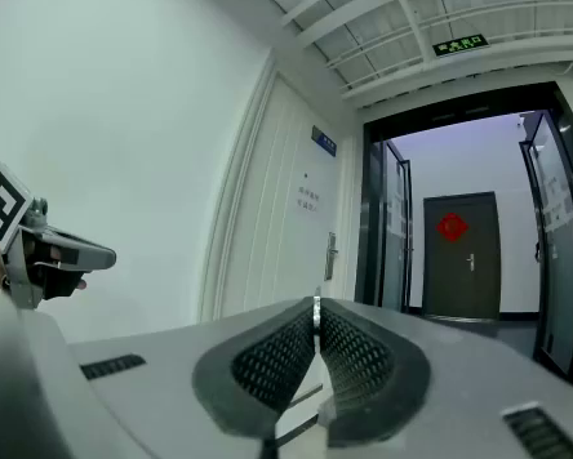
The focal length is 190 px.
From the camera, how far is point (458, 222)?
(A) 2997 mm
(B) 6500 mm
(A) 2997 mm

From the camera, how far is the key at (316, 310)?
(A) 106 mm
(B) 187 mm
(A) 106 mm

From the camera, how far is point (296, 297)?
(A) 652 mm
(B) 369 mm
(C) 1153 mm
(C) 1153 mm

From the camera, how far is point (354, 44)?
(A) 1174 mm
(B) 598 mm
(A) 1174 mm

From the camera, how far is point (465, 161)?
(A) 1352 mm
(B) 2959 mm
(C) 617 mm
(B) 2959 mm

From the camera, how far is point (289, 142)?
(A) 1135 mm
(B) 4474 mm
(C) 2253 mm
(A) 1135 mm

